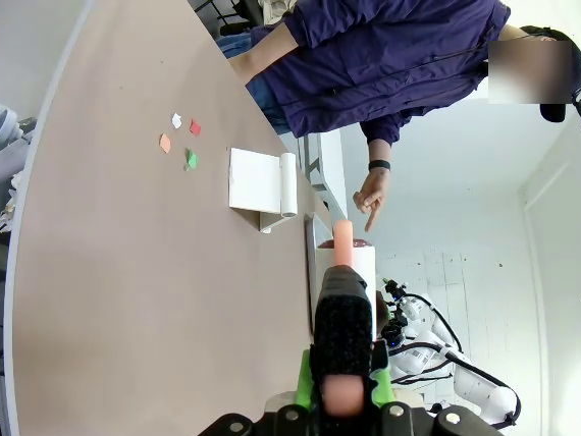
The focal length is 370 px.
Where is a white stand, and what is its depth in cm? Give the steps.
Location: (261, 178)
Endpoints: (229, 191), (296, 191)
Apparent size = 296 - 229 = 67 px
True size: about 10.7 cm
Distance = focal length * true size / apparent size = 370 * 10.7 / 67 = 59.1 cm
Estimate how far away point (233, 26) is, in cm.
245.6
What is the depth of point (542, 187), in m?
3.25
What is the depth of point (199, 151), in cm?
47.3
